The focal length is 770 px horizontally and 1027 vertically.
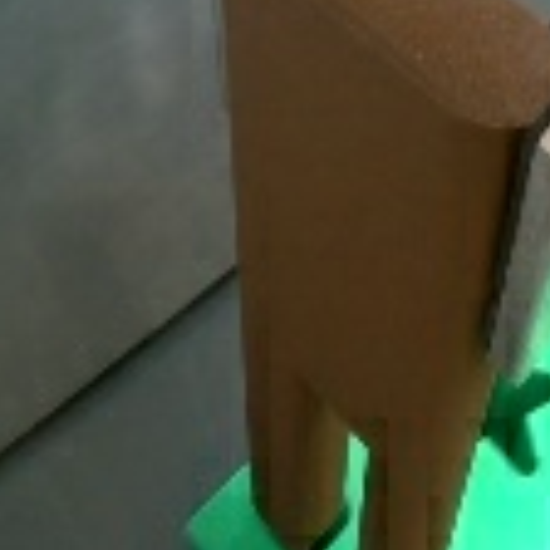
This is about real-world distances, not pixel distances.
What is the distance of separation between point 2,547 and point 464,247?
0.254 m

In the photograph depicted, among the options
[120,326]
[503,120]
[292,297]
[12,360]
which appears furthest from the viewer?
[120,326]

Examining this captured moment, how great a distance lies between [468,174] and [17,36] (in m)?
0.261

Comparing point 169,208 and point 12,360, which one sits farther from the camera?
point 169,208

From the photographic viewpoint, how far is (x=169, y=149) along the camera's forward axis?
0.362 metres

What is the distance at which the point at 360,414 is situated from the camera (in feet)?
0.548

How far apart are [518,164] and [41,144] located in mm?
259

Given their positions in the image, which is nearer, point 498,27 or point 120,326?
point 498,27

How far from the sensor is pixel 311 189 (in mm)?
146

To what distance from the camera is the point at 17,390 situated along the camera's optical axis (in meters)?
0.330

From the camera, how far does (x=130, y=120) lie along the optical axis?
0.352 m

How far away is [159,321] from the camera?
1.185 ft

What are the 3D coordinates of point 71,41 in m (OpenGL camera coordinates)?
(-0.086, 0.074, -0.338)

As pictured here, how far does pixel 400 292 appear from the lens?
0.449 feet

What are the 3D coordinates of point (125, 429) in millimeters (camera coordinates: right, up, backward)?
(-66, -52, -343)

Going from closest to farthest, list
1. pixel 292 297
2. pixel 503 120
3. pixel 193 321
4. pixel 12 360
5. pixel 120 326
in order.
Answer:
pixel 503 120 < pixel 292 297 < pixel 12 360 < pixel 120 326 < pixel 193 321

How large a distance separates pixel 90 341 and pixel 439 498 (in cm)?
21.3

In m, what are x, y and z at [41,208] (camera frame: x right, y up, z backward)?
(-0.097, 0.020, -0.333)

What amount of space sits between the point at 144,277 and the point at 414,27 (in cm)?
25.4

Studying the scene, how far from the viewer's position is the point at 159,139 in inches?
14.14

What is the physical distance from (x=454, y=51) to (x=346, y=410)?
74 millimetres

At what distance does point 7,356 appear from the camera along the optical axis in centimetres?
32.8

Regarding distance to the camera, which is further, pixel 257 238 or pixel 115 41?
pixel 115 41
